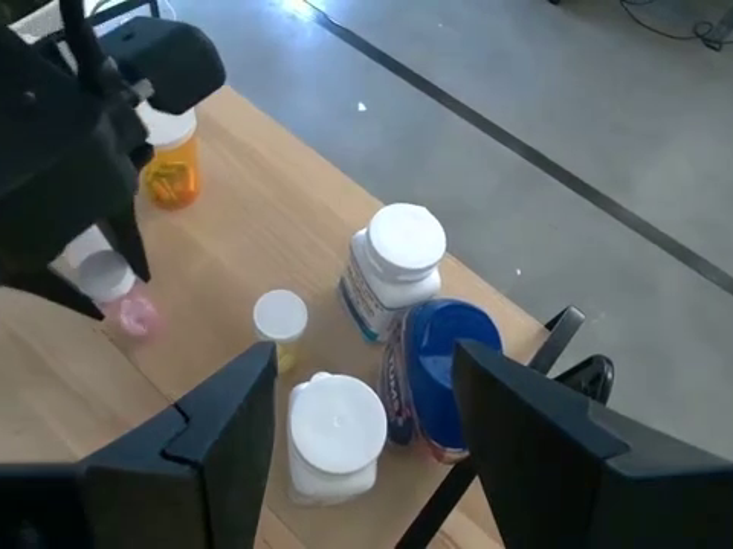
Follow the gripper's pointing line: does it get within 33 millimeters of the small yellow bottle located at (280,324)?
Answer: No
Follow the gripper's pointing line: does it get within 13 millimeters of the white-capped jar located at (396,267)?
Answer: No
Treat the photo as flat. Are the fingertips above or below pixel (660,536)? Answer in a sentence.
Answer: In the photo, the fingertips are above pixel (660,536).
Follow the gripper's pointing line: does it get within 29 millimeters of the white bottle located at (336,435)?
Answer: No
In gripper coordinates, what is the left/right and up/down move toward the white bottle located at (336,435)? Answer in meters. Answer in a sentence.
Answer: The sideways and vertical offset from the gripper's axis to the white bottle located at (336,435) is 0.006 meters to the left and 0.070 meters down.
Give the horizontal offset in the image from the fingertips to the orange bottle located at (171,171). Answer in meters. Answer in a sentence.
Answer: The side-to-side move that centers the gripper on the orange bottle located at (171,171) is 0.106 meters to the left.
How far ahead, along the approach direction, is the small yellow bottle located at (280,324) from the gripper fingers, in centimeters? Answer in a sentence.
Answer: The approach depth from the fingertips to the small yellow bottle located at (280,324) is about 11.8 centimeters.
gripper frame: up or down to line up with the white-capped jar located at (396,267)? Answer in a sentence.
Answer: To aim directly at the white-capped jar located at (396,267), the end effector must shift, in its own frame, down.
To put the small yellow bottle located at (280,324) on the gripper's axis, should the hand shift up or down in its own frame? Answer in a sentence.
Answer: To aim directly at the small yellow bottle located at (280,324), the end effector must shift, in its own frame, down.
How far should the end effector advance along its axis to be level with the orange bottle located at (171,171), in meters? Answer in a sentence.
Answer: The approach-axis offset between the TCP and the orange bottle located at (171,171) is 0.215 meters.
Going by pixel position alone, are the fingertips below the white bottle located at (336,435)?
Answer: No.
